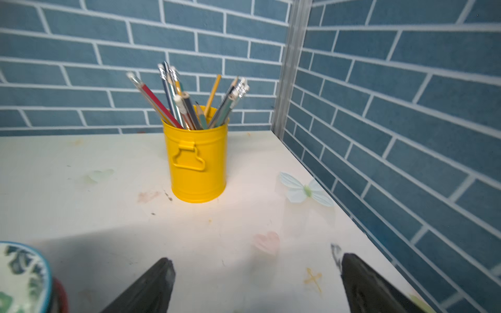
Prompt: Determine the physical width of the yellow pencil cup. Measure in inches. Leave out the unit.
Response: 3.3

